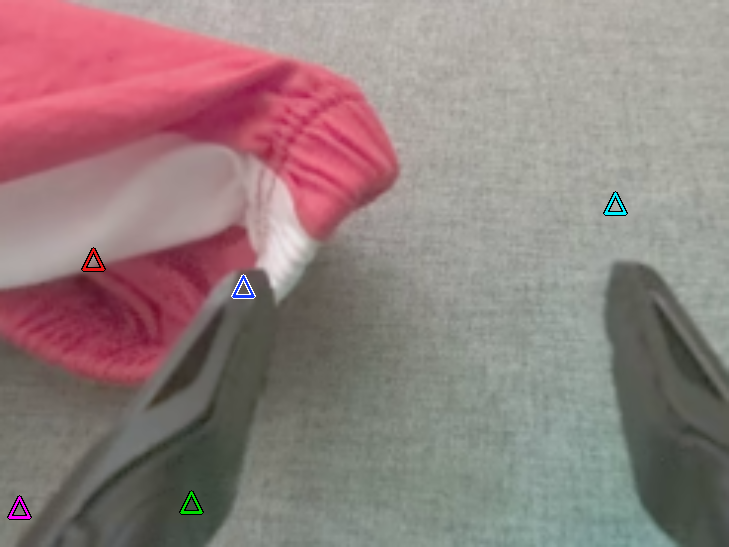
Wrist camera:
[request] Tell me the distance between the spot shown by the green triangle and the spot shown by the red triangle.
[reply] approximately 6.6 centimetres
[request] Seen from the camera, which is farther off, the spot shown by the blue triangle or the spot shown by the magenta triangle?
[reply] the spot shown by the magenta triangle
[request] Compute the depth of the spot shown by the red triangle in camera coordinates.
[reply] approximately 13.7 centimetres
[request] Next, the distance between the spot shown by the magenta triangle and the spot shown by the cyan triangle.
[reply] approximately 12.5 centimetres
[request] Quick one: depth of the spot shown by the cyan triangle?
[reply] approximately 17.0 centimetres
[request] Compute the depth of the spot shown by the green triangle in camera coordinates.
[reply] approximately 8.3 centimetres
